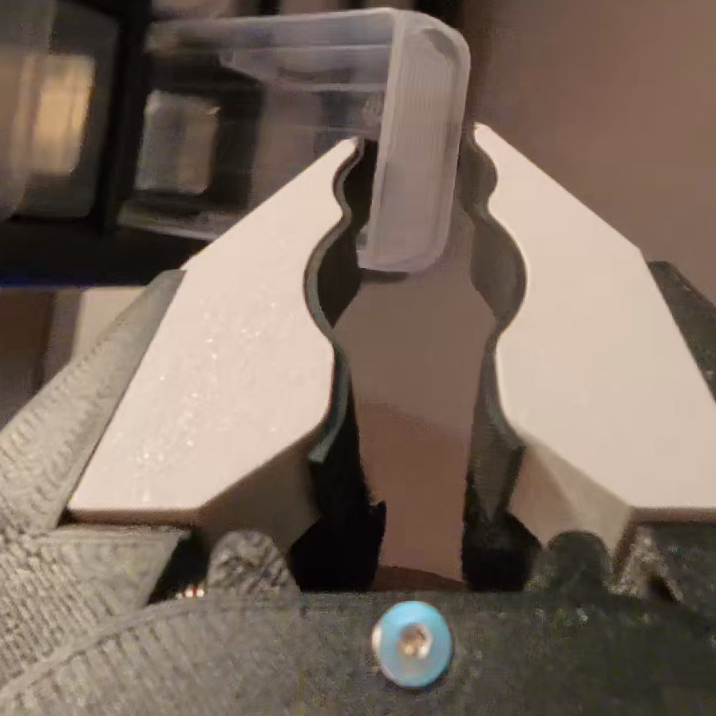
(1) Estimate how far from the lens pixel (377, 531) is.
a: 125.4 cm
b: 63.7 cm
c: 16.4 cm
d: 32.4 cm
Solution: d: 32.4 cm
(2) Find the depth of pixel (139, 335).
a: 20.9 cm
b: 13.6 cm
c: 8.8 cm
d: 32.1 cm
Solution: c: 8.8 cm
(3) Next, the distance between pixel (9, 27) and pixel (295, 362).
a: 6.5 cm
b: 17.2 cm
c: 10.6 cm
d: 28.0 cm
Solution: c: 10.6 cm
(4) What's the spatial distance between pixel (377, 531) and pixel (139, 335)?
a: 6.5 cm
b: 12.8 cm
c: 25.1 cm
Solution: c: 25.1 cm
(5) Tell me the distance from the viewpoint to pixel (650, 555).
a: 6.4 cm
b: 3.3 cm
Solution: a: 6.4 cm
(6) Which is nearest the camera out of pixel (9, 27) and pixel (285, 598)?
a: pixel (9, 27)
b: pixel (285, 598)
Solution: b: pixel (285, 598)
